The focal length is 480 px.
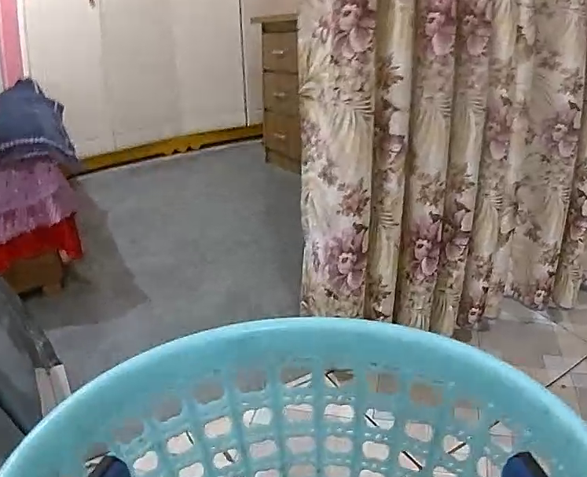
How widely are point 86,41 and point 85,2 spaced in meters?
0.216

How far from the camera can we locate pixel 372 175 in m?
0.759

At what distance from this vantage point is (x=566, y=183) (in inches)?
35.91

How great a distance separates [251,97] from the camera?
2.825 meters

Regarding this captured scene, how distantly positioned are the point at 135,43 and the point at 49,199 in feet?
5.261

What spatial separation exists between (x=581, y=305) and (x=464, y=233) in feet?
1.949

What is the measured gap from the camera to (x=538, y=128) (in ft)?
2.884

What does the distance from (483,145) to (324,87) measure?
12.65 inches

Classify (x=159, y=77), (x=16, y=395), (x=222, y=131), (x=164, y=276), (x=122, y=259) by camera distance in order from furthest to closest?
(x=222, y=131) > (x=159, y=77) > (x=122, y=259) > (x=164, y=276) > (x=16, y=395)

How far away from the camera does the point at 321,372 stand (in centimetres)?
24.5

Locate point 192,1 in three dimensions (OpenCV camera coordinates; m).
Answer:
(-0.560, -1.346, 2.447)

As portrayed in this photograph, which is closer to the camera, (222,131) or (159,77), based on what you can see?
(159,77)

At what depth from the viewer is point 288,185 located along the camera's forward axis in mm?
2073

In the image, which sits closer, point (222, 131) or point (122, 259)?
point (122, 259)

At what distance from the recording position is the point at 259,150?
8.648 ft

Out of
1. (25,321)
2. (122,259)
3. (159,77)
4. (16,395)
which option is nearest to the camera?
(16,395)

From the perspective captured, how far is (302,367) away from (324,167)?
537 mm

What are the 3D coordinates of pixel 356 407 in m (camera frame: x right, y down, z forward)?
(0.034, 0.090, 0.247)

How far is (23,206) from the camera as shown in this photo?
111.3 centimetres

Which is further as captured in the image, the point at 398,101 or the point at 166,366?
the point at 398,101

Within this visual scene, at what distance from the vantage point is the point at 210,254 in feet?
4.903

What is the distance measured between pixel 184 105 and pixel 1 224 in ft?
5.580

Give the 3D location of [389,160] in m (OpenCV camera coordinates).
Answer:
(0.150, -0.126, 0.754)
